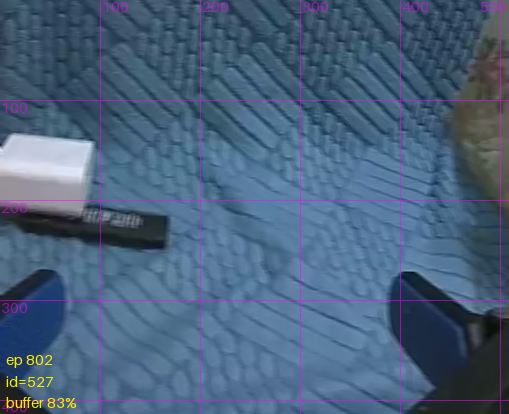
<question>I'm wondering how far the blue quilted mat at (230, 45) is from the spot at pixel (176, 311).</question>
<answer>Roughly 167 mm in a straight line.</answer>
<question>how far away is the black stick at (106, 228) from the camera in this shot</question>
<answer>Depth: 308 mm.</answer>
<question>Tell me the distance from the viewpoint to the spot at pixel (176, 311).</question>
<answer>It's about 289 mm away.</answer>
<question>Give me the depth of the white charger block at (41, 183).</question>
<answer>Maybe 290 mm.</answer>
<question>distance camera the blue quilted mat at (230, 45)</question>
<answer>352 mm.</answer>
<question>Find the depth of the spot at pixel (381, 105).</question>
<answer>405 mm from the camera.</answer>
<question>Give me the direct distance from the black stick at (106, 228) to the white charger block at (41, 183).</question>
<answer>About 43 mm, straight-line.</answer>
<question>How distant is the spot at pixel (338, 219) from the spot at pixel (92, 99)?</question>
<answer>Best guess: 169 mm.</answer>
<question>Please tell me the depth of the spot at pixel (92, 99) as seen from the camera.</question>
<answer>Maybe 342 mm.</answer>
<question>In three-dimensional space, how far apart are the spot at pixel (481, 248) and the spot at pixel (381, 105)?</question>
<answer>I get 123 mm.</answer>
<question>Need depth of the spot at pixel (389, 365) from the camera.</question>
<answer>I'd estimate 292 mm.</answer>
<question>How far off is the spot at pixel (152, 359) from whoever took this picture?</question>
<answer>It's about 268 mm away.</answer>
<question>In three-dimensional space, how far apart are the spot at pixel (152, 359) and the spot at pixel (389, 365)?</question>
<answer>That's roughly 121 mm.</answer>
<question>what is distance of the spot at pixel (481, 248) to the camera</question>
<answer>Somewhere near 373 mm.</answer>
